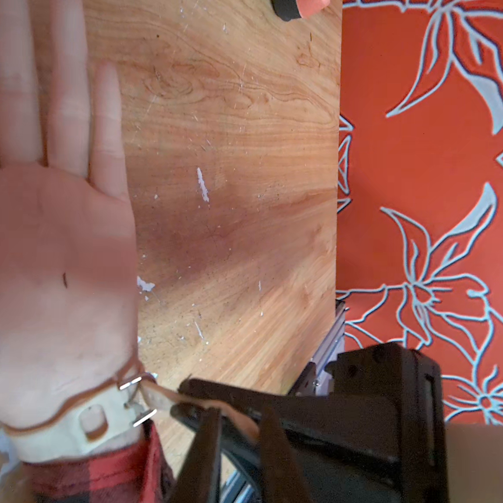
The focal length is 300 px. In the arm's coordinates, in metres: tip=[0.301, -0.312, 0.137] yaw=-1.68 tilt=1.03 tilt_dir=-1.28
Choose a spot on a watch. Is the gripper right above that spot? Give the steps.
Watch: at (86, 426)
Spot straight below the gripper: (56, 338)
Offset right in the picture ≈ -0.006 m (measured in the arm's xy plane; from this camera angle, the point appears right of the landing spot)
Offset up in the picture ≈ -0.029 m
Picture right, in the arm's axes = (cos(yaw), sin(yaw)) = (cos(-1.68), sin(-1.68)) = (-0.109, -0.994)
Picture up, in the arm's axes = (-sin(yaw), cos(yaw)) = (0.994, -0.109)
Move = offset right × picture right + offset up × picture up = -0.006 × (-0.109, -0.994) + (-0.029) × (0.994, -0.109) = (-0.028, 0.009) m
New position = tip + move = (0.301, -0.312) + (-0.028, 0.009) = (0.273, -0.303) m
Length of the move = √((-0.028)² + 0.009²) = 0.029 m
Lined up (within 0.02 m)? 0.029 ≥ 0.02, so no
